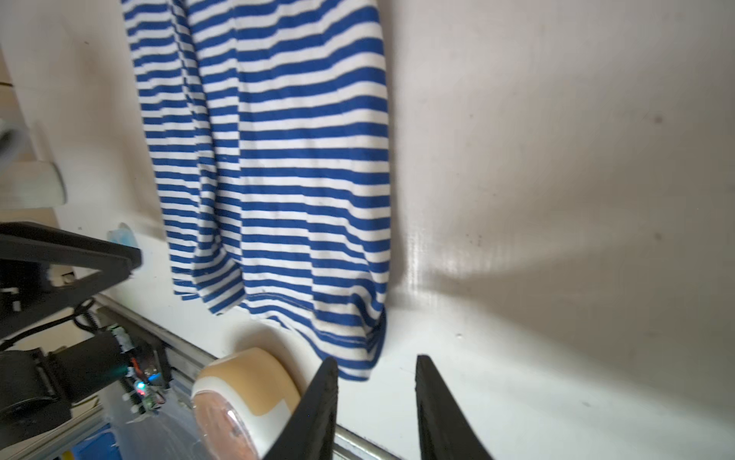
1. How far does point [359, 117] lie from the point of view of this shot?
10.7 centimeters
2. Tell me whether point [309, 217] is closer to the camera than point [543, 285].
no
3. From where this photo was taken, how far away is point [564, 178]?
8.8 centimeters
4. What distance separates point [588, 407] from the camera?
10.0 centimeters
5. Give the depth of point [316, 270] relative to the camera.
13.9 centimeters
